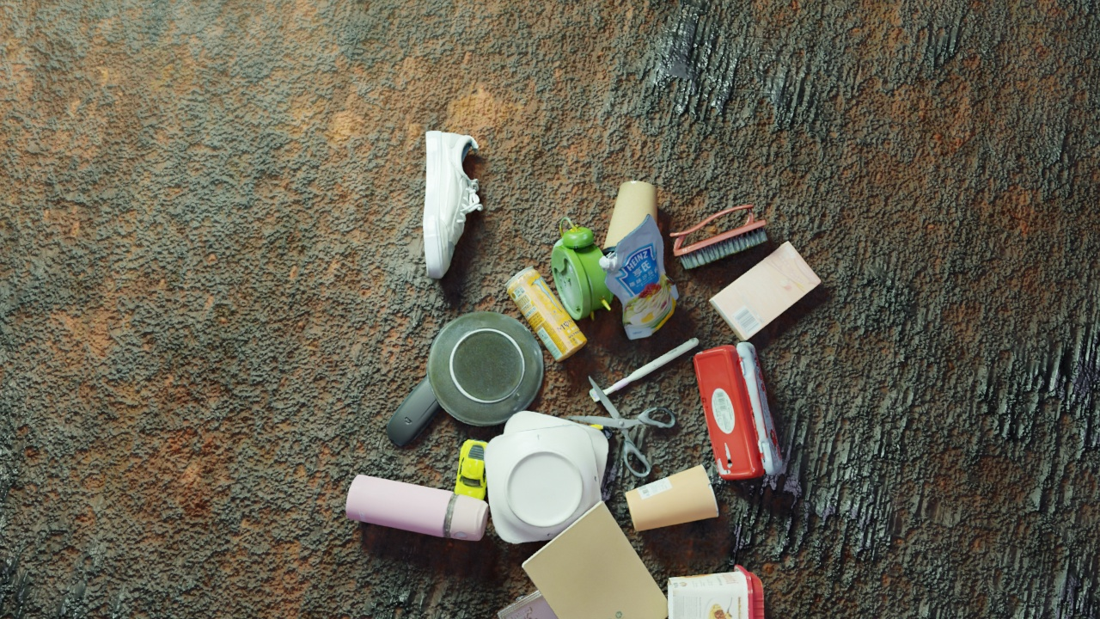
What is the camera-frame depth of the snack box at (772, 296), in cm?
124.1
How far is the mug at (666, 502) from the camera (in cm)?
116.4
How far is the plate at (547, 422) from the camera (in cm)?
117.3
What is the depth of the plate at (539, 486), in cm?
113.7
